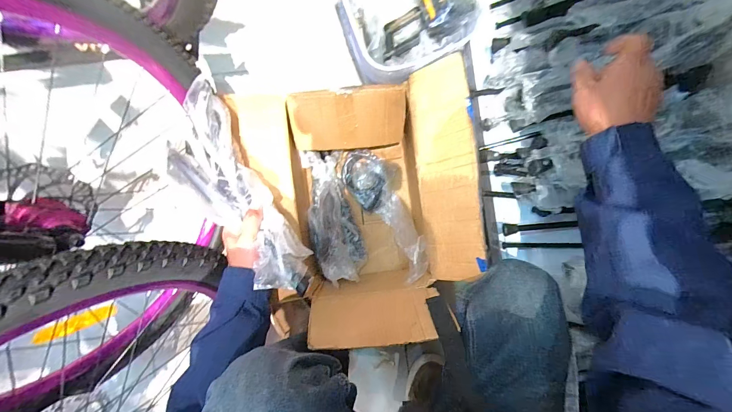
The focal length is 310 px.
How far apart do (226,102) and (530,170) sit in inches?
21.29

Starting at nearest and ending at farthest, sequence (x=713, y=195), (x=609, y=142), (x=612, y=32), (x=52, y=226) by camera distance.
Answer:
(x=609, y=142), (x=52, y=226), (x=713, y=195), (x=612, y=32)

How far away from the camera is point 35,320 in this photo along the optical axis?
0.295m

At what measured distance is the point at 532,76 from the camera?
51.5cm

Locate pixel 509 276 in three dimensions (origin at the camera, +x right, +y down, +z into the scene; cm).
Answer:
(21.2, 10.4, 45.8)

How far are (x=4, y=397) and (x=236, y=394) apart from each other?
449mm

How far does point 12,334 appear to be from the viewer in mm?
283

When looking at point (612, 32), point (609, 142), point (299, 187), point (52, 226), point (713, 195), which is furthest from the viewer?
point (299, 187)

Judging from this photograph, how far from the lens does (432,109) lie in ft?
1.827

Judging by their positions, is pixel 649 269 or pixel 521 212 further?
pixel 521 212

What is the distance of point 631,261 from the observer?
330 mm

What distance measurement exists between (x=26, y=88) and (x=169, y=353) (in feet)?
2.298

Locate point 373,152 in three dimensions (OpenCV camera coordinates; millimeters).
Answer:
(19, -129, 746)

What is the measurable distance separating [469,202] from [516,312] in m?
0.177

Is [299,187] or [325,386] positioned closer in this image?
[325,386]

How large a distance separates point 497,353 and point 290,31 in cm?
81.6

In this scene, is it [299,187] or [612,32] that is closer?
[612,32]

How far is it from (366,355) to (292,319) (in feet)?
0.668

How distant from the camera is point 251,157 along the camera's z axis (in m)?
0.573

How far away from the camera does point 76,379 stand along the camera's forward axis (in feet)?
1.679

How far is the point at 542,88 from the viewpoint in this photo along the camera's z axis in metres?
0.508

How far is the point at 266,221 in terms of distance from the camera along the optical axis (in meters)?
0.499

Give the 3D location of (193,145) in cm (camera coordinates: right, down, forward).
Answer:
(-29.1, -10.1, 52.4)
